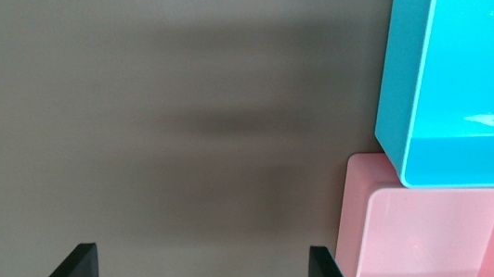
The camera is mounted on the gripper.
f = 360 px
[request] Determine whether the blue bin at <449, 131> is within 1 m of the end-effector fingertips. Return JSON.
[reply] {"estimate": true}
